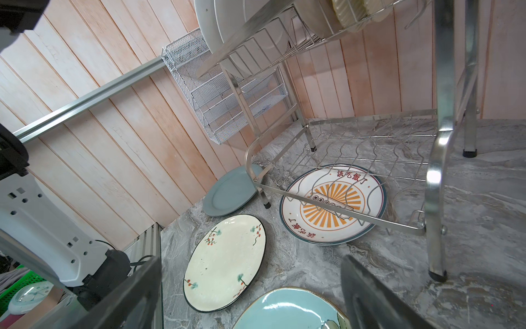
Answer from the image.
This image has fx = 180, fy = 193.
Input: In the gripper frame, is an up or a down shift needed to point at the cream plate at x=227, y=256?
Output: down
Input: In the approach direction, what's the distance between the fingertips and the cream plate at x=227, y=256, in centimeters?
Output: 21.5 cm
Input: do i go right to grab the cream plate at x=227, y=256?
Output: no
